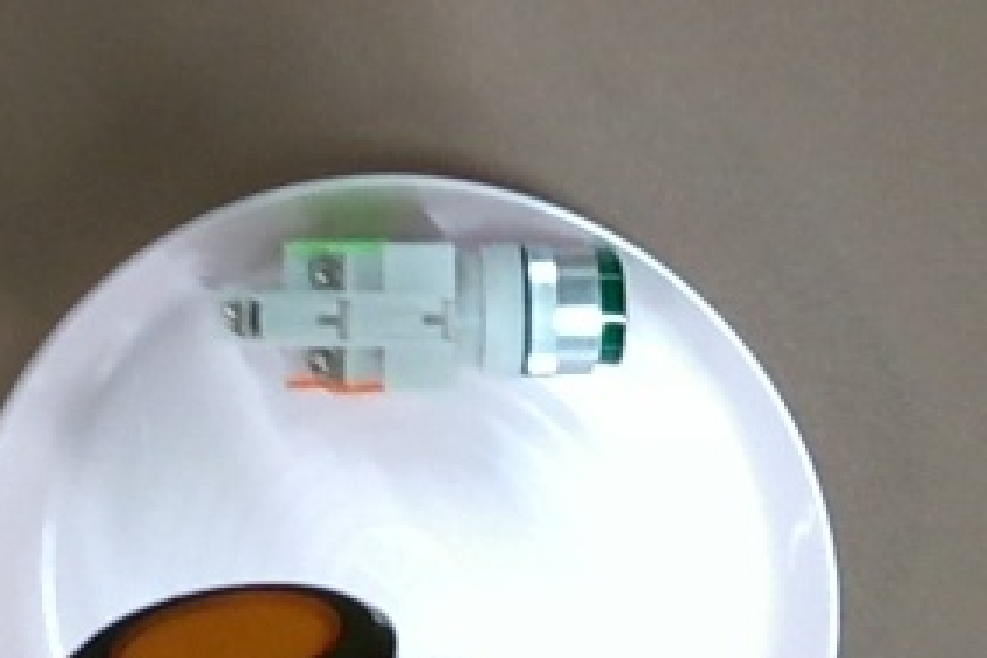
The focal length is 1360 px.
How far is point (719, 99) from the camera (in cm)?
29.2
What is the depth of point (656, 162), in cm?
29.4
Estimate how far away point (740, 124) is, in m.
0.29
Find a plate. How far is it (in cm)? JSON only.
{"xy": [607, 540], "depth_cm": 29.5}
